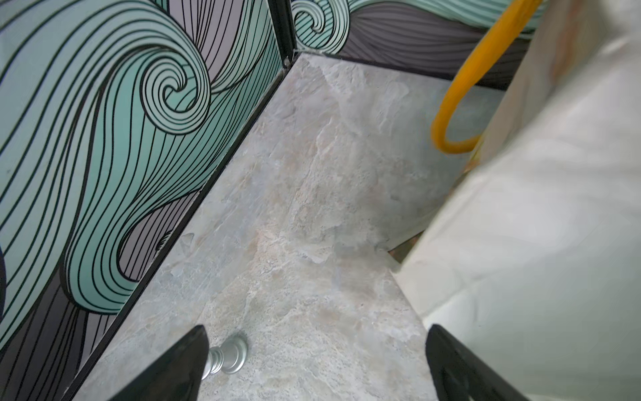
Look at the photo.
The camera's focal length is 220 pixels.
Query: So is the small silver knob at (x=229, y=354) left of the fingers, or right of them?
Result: Left
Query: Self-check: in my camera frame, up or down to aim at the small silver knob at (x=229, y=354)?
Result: Down
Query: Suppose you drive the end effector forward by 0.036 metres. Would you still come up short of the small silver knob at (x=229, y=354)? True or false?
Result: True
